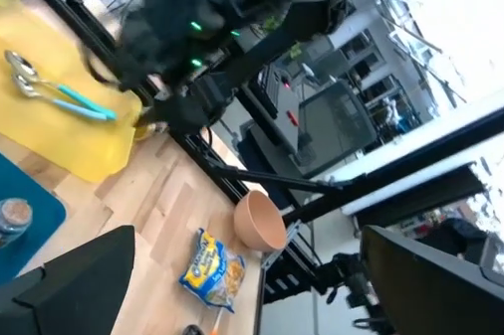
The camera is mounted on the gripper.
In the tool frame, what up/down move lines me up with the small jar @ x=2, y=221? 9.2 centimetres down
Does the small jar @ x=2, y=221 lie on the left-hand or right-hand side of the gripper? left
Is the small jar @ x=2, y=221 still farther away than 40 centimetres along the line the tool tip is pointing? No
